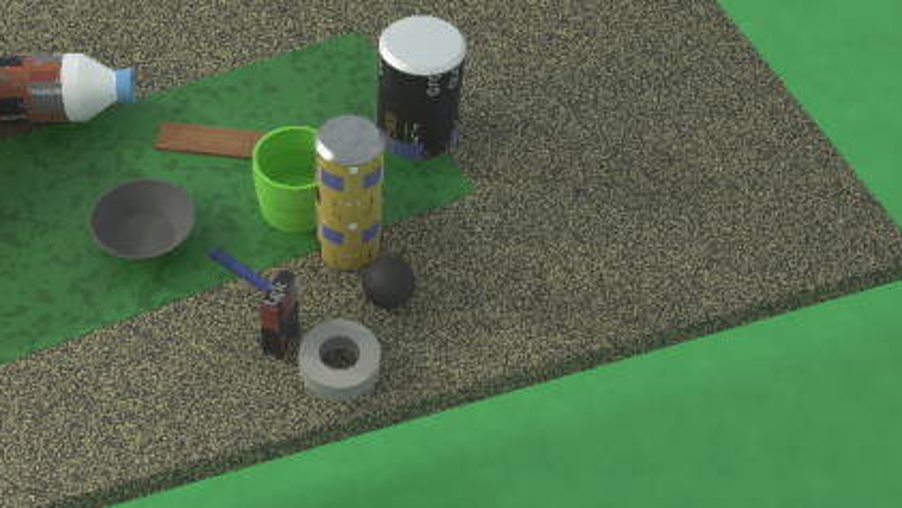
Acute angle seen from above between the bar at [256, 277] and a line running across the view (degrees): 34
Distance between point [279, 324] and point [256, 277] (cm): 9.1
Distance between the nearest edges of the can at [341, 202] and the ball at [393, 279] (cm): 1.4
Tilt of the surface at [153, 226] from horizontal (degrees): 1
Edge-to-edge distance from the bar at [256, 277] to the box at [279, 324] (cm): 1.9
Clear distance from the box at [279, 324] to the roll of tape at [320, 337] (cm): 1.3
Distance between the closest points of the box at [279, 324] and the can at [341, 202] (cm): 6.3
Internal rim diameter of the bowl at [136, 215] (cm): 8.4
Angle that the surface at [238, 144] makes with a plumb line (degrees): 88
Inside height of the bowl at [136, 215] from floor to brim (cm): 2.3
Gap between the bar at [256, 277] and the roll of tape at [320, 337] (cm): 4.8
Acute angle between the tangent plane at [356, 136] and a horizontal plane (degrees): 0
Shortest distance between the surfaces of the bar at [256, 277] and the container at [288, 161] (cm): 4.9
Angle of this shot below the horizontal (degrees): 51
